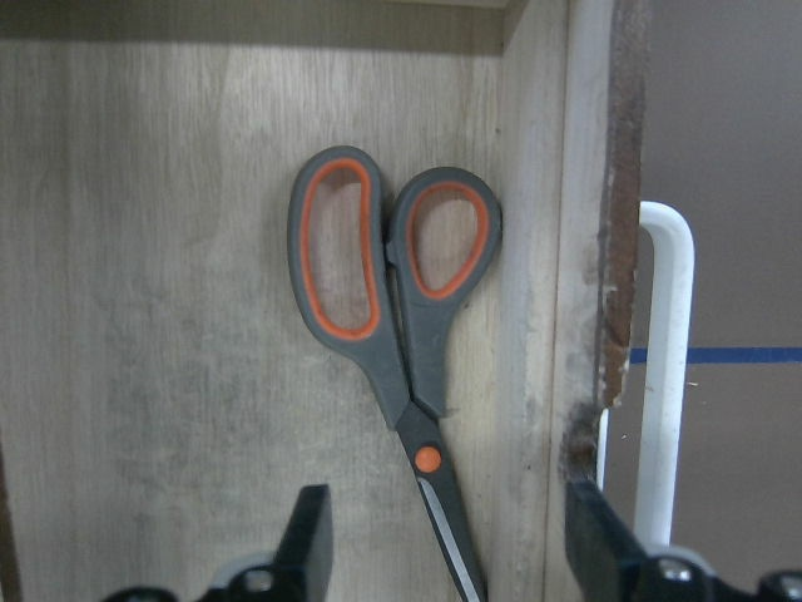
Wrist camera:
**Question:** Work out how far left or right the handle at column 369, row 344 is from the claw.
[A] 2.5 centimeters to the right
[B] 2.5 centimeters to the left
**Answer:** [B]

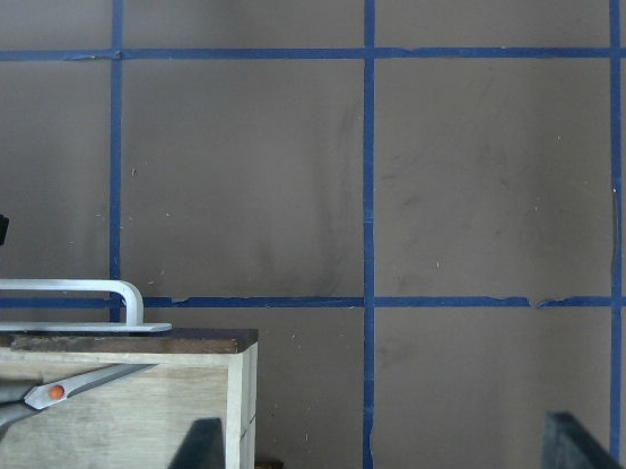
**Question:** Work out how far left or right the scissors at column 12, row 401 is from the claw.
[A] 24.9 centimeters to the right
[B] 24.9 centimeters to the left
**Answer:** [B]

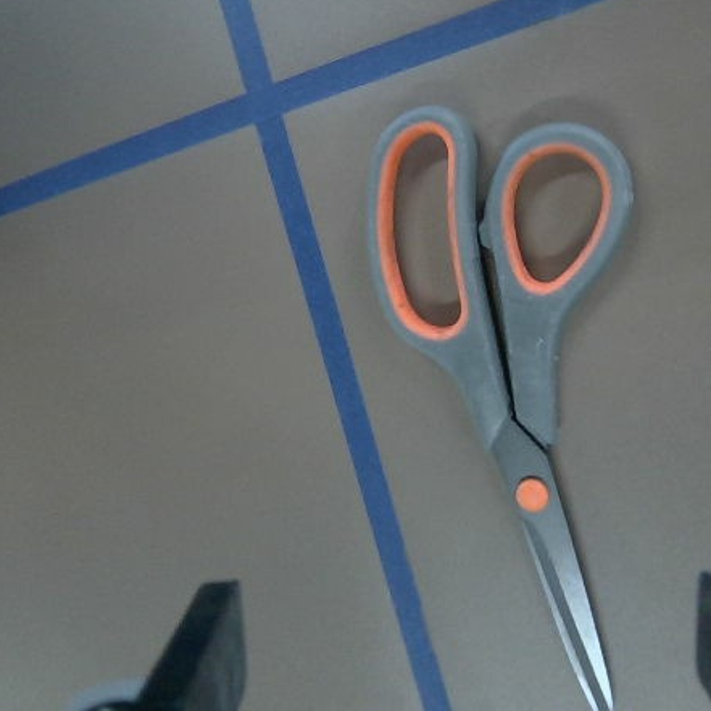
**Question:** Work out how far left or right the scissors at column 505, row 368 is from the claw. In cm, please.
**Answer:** 1.7 centimeters to the right

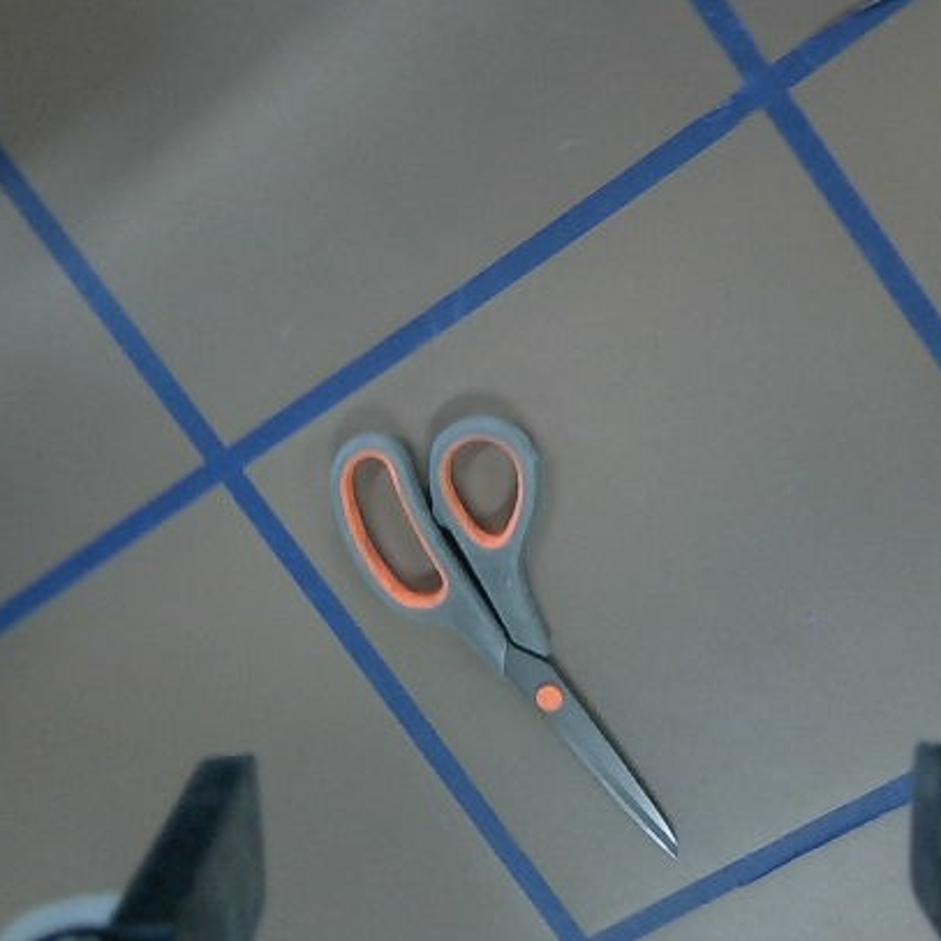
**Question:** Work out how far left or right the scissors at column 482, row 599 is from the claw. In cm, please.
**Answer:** 2.0 centimeters to the left

